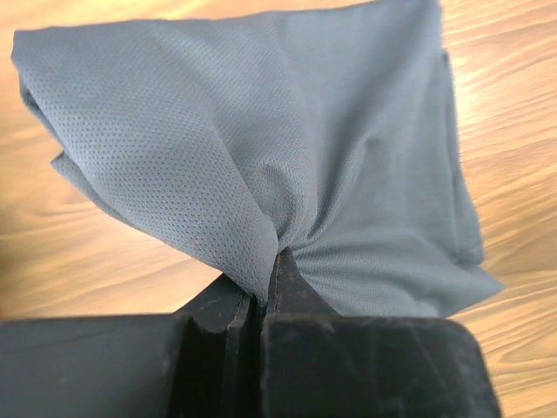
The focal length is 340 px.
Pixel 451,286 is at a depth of 21.0 cm.
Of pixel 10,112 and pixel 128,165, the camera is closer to pixel 128,165.
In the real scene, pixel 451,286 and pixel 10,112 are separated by 30.5 cm, point to point.
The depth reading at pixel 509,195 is 22.6 cm.
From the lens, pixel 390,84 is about 20.2 cm away.
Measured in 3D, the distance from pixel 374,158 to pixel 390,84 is 4.4 cm.
